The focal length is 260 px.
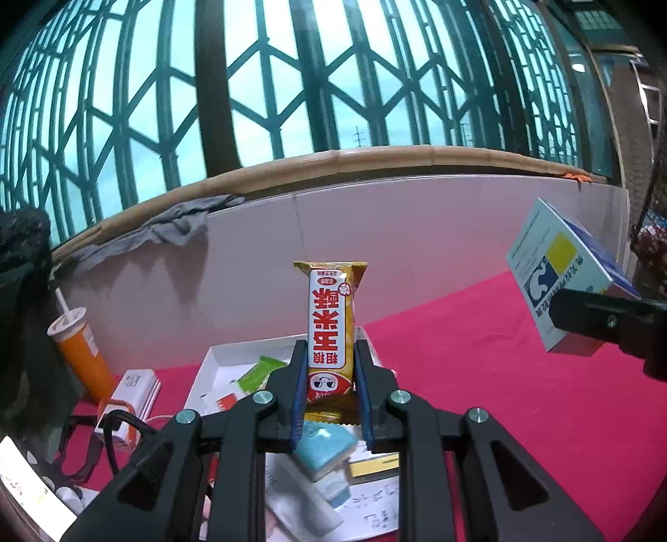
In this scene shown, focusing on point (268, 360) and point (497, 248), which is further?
point (497, 248)

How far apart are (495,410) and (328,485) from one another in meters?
0.218

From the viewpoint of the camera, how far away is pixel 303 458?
0.181 m

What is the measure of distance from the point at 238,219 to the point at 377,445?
0.363 meters

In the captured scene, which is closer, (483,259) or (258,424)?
(258,424)

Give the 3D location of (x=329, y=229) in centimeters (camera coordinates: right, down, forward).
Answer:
(-0.2, -8.1, 40.7)

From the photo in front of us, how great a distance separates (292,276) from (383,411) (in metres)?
0.353

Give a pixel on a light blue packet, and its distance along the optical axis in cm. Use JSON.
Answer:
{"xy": [325, 446], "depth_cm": 18.8}

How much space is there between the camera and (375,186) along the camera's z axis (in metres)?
0.404

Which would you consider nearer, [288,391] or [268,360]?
[288,391]

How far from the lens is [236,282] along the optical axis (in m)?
0.392

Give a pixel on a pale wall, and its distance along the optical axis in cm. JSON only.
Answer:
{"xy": [375, 234], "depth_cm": 43.1}

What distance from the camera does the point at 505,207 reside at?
49.9 centimetres

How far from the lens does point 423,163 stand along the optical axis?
0.455 metres

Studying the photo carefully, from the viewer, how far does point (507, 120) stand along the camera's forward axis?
23.23 inches

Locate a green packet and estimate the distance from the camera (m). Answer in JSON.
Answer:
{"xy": [260, 371], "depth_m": 0.365}

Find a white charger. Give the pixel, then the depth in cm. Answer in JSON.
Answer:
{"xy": [129, 400], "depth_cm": 26.0}

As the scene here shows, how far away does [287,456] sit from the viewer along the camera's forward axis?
0.617ft

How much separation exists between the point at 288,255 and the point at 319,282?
28.9 centimetres

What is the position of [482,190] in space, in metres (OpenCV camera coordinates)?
(0.332, -0.198, 0.467)

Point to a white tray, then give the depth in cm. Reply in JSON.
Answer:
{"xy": [233, 354], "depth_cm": 39.2}

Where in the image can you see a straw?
(63, 302)

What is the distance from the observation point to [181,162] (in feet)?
1.613
